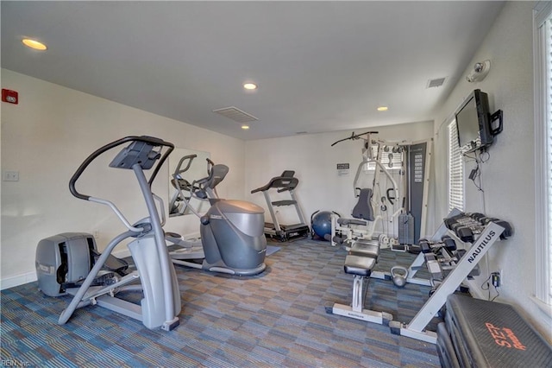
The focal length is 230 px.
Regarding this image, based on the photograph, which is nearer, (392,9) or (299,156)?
(392,9)

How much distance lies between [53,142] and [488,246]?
4.62 metres

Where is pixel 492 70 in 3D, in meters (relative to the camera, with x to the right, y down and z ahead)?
(1.77, -0.93, 1.90)

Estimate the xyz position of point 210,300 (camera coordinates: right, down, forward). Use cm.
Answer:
(-69, 122, 243)

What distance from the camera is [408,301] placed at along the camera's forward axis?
238 cm

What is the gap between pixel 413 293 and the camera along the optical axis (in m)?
2.54

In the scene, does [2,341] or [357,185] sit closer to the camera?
[2,341]

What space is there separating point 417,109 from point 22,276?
6.02m

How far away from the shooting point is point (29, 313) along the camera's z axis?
215cm

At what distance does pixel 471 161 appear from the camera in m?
2.45

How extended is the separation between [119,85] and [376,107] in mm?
3776

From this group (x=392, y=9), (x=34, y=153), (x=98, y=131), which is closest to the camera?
(x=392, y=9)

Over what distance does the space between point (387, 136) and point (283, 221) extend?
10.6ft

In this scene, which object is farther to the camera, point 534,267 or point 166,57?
point 166,57

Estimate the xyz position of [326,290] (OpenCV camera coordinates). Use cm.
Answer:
(58, 121, 263)

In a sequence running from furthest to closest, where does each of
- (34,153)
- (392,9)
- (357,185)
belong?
(357,185) → (34,153) → (392,9)

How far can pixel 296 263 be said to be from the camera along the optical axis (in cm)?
358

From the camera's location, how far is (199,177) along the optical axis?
16.6 feet

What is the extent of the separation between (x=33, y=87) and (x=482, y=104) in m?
4.69

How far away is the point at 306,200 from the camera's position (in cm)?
593

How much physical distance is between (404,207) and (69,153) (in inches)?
220

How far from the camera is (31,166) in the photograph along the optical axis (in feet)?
9.16

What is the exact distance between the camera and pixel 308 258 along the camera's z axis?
379cm
